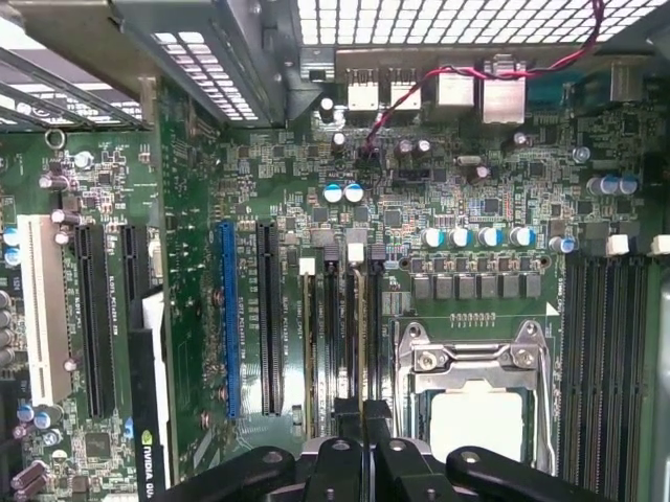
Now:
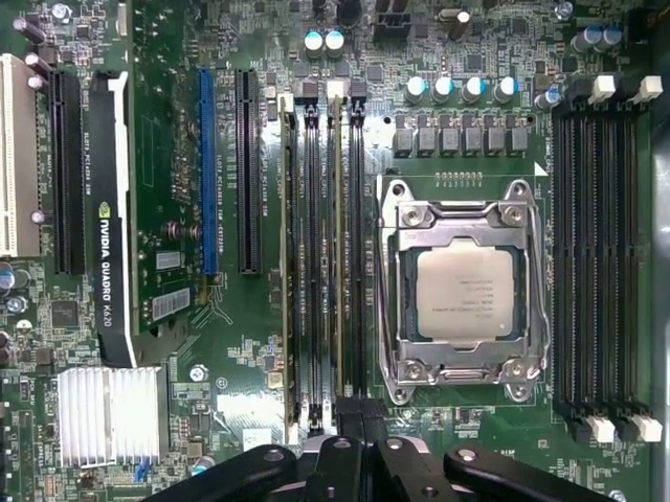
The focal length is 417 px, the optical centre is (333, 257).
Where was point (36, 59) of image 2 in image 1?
[62, 216]
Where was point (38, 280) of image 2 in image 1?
[71, 414]
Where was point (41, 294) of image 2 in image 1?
[74, 426]
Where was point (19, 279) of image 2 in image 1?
[53, 416]
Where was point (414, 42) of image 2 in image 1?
[432, 186]
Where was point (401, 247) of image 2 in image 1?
[416, 389]
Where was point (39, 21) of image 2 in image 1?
[61, 168]
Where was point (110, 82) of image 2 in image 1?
[144, 301]
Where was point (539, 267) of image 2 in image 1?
[547, 402]
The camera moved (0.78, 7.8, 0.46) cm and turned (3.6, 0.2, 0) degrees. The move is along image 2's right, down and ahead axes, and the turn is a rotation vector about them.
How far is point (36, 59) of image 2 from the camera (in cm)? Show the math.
Same point in image 1: (62, 216)
Lens distortion: small
With the camera's turn undone = (62, 216) rotated by (-3.6, -0.2, 0) degrees = (61, 242)
Shift in y = 242 - 59 = 183 px
Pixels from centre = 242 - 257 = -15 px
Depth = (focal length × move down - pixels from centre × move ahead) / shift = (417 × 7.8 - (-15) × 0.46) / 183 = (3252.6 - (-6.9)) / 183 = 3259.5 / 183 = 17.8 cm
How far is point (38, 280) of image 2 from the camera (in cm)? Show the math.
Same point in image 1: (71, 414)
Lens distortion: small
With the camera's turn undone = (71, 414) rotated by (-3.6, -0.2, 0) degrees = (62, 445)
Shift in y = 445 - 280 = 165 px
Pixels from centre = 445 - 257 = 188 px
Depth = (focal length × move down - pixels from centre × move ahead) / shift = (417 × 7.8 - 188 × 0.46) / 165 = (3252.6 - 86.48) / 165 = 3166.12 / 165 = 19.2 cm
